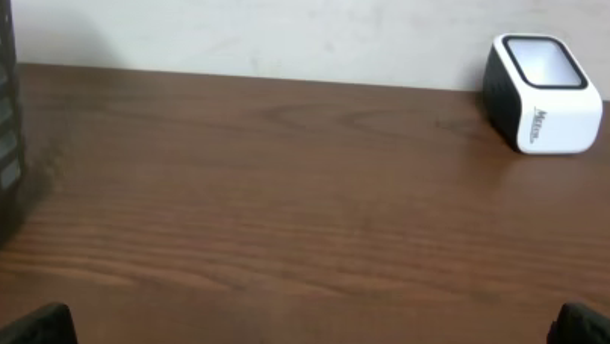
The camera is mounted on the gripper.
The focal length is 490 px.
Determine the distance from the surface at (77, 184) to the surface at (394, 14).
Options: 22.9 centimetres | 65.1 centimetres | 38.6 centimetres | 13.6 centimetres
38.6 centimetres

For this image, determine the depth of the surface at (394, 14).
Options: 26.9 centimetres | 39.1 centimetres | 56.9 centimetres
56.9 centimetres

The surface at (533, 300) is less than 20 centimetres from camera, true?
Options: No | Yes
No

